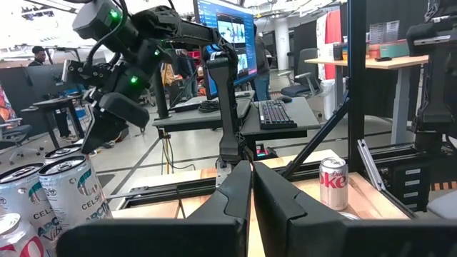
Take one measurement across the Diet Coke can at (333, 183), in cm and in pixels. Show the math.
Real span: about 6.1 cm
Opposite edges: (320, 183), (347, 183)
Apparent span = 347 - 320 = 27 px
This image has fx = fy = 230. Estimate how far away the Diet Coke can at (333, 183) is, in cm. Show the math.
Depth = focal length * real span / apparent span = 230 * 6.1 / 27 = 52.0 cm
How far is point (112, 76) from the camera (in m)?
0.347
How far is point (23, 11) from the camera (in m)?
3.895
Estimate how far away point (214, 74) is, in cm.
63.3
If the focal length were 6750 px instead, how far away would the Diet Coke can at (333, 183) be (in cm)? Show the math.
Depth = focal length * real span / apparent span = 6750 * 6.1 / 27 = 1525.0 cm
